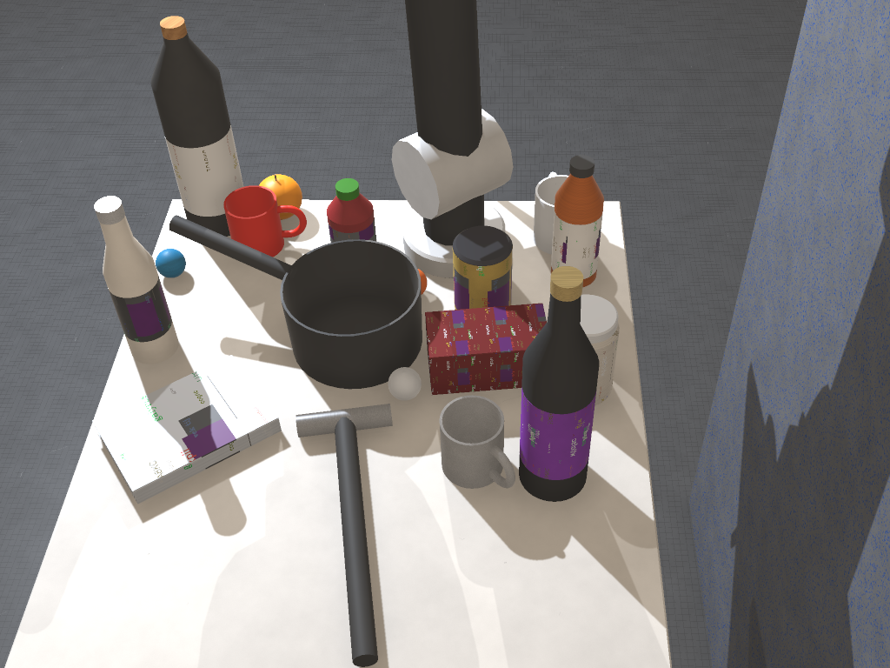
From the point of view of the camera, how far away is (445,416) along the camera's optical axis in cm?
115.4

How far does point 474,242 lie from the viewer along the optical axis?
1.29 m

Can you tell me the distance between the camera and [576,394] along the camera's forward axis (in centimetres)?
102.7

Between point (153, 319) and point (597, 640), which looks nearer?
point (597, 640)

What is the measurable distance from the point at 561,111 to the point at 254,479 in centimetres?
203.9

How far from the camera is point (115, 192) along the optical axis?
9.130 feet

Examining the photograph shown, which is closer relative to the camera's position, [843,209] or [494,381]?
[843,209]

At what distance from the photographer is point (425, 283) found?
136.6 cm

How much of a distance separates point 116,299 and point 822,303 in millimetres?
825

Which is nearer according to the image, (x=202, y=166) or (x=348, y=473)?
(x=348, y=473)

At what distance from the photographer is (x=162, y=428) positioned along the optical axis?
1.21 m

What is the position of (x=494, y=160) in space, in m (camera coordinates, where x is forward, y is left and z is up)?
(1.323, -0.063, 0.219)

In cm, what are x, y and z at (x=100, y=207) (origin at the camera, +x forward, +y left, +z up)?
(116.6, 38.3, 14.1)

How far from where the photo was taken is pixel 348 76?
3.14m

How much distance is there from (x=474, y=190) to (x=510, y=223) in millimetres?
164

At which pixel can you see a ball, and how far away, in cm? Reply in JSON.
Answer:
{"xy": [404, 384], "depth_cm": 123.3}

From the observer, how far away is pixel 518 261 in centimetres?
142.7

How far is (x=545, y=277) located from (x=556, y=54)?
196.2cm

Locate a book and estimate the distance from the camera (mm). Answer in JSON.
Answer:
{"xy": [186, 427], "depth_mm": 1212}
